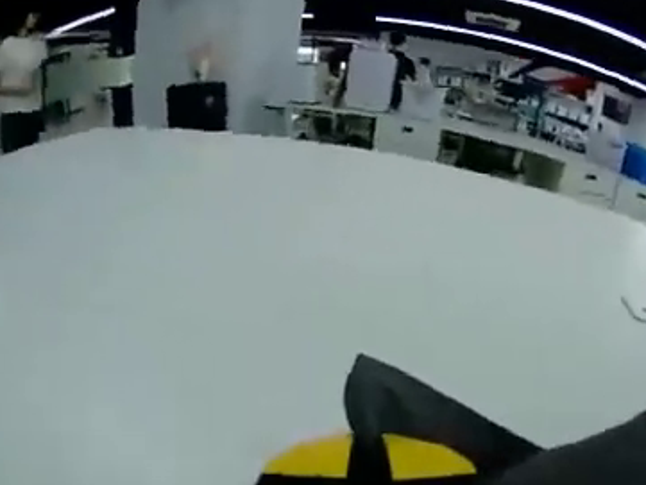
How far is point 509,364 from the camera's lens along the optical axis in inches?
10.30

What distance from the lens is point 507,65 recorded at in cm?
542.6

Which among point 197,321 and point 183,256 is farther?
point 183,256

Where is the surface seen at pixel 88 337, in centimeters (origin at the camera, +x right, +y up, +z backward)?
(-18.7, -6.9, -24.9)

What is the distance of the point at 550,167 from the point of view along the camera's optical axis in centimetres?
217.0

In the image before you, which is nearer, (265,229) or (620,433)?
(620,433)

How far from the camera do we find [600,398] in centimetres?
22.1

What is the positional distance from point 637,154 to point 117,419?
2.94m

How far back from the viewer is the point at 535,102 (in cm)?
487.1

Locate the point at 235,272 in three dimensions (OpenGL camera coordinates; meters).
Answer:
(-0.085, -0.028, -0.359)

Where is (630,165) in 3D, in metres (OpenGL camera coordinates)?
(2.118, 0.609, -1.952)

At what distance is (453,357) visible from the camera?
26.8cm

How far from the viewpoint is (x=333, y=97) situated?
239.7cm

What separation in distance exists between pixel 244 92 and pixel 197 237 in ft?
7.46

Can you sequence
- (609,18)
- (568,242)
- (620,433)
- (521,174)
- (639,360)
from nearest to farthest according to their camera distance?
(620,433) → (639,360) → (568,242) → (521,174) → (609,18)

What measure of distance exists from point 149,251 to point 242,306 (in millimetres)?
152

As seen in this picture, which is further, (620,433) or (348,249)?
(348,249)

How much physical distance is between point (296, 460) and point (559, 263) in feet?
1.61

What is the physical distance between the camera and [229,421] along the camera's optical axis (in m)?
0.20

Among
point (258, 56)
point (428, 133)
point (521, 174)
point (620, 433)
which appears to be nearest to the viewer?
point (620, 433)

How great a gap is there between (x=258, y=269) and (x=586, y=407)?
0.32 meters

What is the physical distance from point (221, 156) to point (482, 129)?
2097 millimetres

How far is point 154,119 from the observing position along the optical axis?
2548mm
